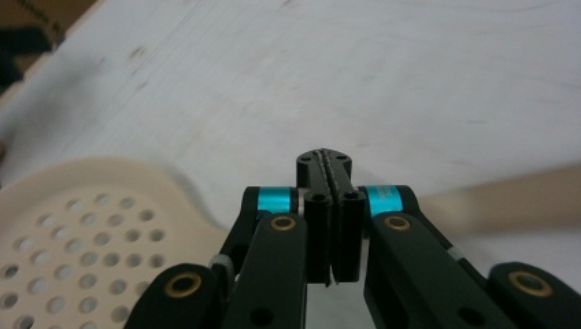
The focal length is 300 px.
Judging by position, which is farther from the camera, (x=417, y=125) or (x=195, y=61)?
(x=195, y=61)

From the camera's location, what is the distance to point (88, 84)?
0.286 m

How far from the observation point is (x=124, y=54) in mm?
286

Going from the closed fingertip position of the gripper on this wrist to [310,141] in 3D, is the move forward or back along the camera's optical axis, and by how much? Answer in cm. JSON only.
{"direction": "forward", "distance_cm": 3.8}

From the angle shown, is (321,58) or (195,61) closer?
(321,58)

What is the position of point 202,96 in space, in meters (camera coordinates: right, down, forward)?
(-0.060, -0.046, 0.204)

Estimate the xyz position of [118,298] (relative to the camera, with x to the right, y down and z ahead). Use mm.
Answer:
(-81, 63, 139)

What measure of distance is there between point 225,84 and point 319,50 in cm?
6.7

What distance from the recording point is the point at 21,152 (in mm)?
274

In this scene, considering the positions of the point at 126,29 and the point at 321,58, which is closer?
the point at 321,58

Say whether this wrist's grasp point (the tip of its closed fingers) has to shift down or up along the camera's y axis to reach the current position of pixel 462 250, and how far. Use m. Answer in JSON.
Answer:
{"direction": "down", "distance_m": 0.022}

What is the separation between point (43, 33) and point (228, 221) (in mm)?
257

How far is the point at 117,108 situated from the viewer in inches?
9.55

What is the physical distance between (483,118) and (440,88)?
0.92 inches

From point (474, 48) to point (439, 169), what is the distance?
6.4 cm

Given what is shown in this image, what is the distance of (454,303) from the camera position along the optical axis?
48 mm

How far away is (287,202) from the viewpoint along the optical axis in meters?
0.086

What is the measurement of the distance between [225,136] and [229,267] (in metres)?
0.117

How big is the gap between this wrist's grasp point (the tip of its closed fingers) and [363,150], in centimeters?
3.7

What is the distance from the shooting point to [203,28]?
24.7 cm

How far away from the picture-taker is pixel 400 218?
0.072 metres

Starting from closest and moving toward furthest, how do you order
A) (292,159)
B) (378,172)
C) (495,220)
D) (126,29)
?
1. (495,220)
2. (378,172)
3. (292,159)
4. (126,29)

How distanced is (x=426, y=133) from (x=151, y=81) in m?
0.213

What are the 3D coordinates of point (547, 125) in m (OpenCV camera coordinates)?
(0.096, -0.015, 0.110)

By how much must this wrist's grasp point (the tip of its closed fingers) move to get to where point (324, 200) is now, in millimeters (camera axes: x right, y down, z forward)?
(0, 1, -35)

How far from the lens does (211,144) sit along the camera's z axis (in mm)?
178

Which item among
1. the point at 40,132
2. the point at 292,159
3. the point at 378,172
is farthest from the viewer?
the point at 40,132
